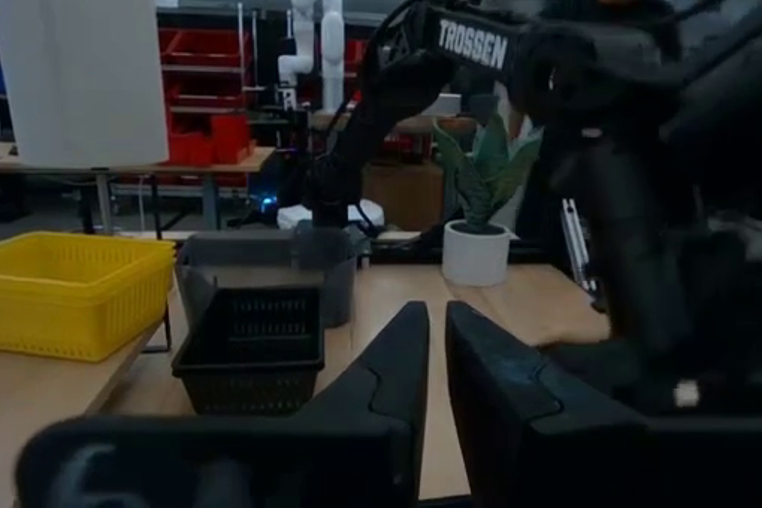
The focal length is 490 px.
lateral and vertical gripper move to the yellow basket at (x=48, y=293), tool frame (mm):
288 to the left, 110 down
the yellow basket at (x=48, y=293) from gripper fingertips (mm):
393
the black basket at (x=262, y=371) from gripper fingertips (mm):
299
